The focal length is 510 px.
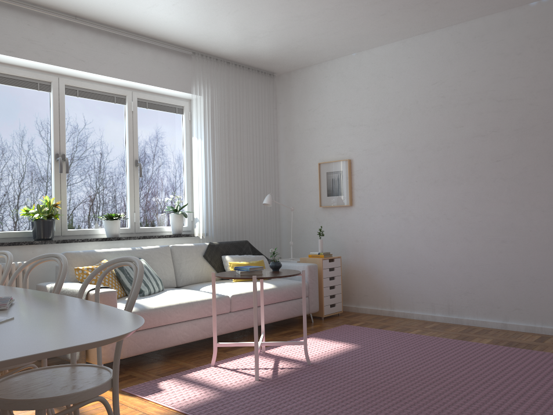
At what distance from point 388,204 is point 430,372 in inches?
94.2

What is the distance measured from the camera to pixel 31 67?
4530 millimetres

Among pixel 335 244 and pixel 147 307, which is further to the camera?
pixel 335 244

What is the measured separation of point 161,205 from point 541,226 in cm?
372

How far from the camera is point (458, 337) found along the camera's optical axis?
4.41m

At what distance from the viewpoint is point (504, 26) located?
4683mm

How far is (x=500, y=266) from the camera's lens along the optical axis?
4.70 m

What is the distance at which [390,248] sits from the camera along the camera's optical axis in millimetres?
5470

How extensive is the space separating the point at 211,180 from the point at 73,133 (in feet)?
4.86

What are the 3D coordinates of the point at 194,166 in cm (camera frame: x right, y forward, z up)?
(-87, 550, 44)

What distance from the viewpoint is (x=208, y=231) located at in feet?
18.3

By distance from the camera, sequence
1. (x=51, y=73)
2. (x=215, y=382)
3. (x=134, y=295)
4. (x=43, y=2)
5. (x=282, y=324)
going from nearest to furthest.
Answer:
(x=134, y=295) → (x=215, y=382) → (x=43, y=2) → (x=51, y=73) → (x=282, y=324)

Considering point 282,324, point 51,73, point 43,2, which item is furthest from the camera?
point 282,324

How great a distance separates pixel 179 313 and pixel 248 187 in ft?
7.77

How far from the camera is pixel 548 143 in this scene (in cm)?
443

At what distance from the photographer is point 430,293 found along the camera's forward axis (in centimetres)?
517

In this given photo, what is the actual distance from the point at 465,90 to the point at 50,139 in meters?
3.91

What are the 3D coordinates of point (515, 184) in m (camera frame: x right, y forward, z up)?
(2.15, 4.62, 0.21)

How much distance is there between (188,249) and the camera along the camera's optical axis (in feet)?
16.6

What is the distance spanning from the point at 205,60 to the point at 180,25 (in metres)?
0.79

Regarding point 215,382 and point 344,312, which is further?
point 344,312

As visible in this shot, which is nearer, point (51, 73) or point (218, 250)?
point (51, 73)

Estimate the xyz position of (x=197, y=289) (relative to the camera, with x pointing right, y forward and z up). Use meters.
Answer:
(-0.72, 4.72, -0.76)
